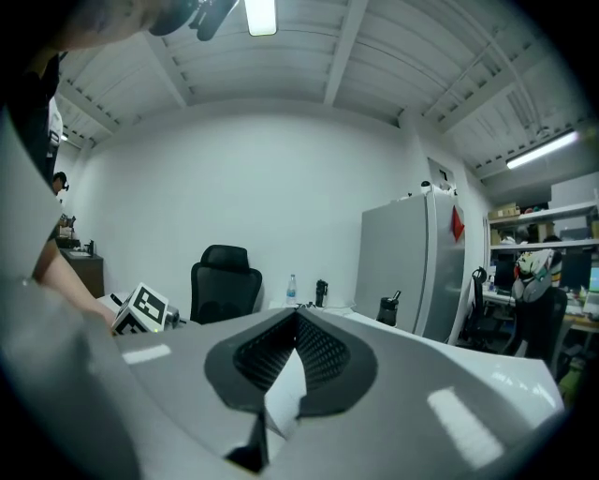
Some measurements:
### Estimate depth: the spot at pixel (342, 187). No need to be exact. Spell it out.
One hundred twelve centimetres.

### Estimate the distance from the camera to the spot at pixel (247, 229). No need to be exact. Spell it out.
One hundred four centimetres.

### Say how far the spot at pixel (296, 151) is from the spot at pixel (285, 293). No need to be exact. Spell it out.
One hundred eighteen centimetres.

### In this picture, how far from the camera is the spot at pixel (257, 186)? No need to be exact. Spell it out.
One hundred seven centimetres.

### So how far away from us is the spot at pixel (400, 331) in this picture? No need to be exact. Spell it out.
Twenty-four centimetres.

